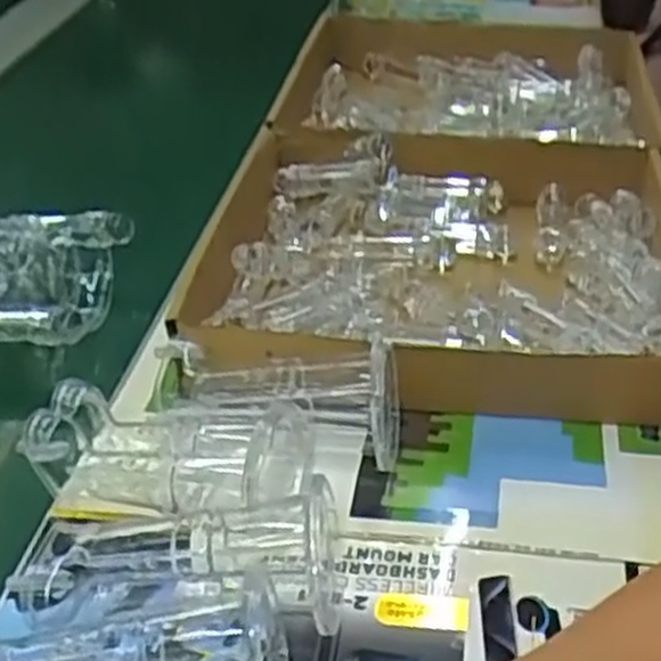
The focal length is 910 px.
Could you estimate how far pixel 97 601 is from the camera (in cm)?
38.9

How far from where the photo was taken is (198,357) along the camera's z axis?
512 millimetres

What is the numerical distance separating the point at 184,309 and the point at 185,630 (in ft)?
0.653

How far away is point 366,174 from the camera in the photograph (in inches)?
27.59

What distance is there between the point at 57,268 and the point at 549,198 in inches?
14.19

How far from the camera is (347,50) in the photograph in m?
0.985

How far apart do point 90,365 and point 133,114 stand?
1.011 m

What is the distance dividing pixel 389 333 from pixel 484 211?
0.217m

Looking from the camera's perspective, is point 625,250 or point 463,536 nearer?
point 463,536

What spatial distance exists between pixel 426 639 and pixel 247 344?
19.9 centimetres

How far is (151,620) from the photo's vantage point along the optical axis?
389mm

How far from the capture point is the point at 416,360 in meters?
0.505

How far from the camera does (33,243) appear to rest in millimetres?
607

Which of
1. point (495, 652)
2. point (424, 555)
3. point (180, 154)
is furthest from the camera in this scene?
point (180, 154)

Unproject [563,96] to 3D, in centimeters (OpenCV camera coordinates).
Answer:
(21.5, -21.5, 84.0)

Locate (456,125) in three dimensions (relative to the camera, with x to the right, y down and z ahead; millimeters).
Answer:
(109, -176, 791)

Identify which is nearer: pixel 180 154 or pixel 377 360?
pixel 377 360

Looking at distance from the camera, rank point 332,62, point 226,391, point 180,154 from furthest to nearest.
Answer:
point 180,154 → point 332,62 → point 226,391

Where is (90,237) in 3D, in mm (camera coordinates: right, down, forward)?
(-165, -63, 653)

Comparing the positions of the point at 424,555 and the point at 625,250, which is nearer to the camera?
the point at 424,555

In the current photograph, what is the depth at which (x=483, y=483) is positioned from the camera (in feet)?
1.571

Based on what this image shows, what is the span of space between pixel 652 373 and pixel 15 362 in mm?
417

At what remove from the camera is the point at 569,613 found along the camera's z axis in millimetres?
413
